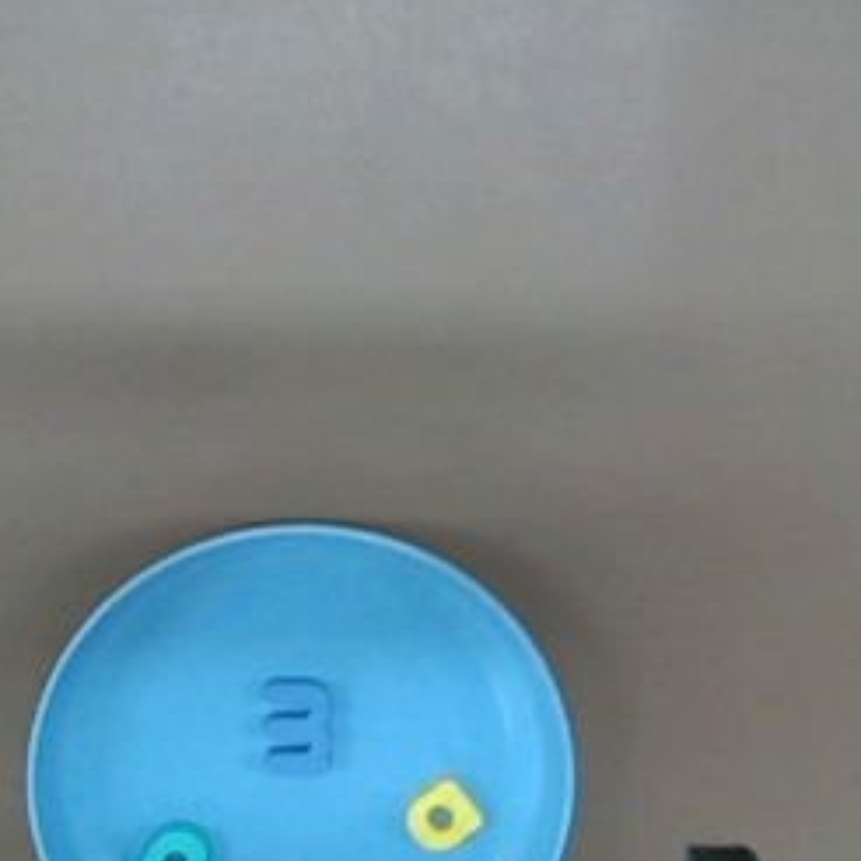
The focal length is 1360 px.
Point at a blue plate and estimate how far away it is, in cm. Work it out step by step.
Pixel: (299, 743)
Opposite edges: (29, 778), (572, 778)
Size in the image = 572 - 29 = 543 px
Real size ≈ 19.7 cm
Distance = focal length * real size / size in the image = 1360 * 19.7 / 543 = 49.3 cm
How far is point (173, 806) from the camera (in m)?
0.508
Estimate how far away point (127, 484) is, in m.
0.494
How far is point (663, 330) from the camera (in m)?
0.492
